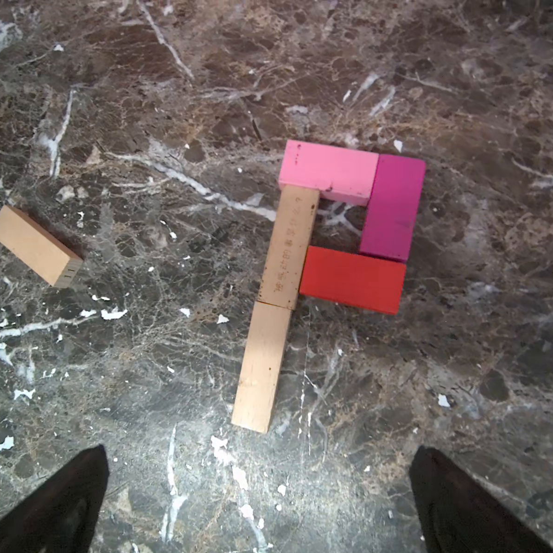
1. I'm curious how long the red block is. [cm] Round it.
The estimated length of the red block is 6 cm.
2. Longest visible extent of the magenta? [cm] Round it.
The estimated length of the magenta is 6 cm.
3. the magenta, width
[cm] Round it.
For the magenta, the width is 3 cm.
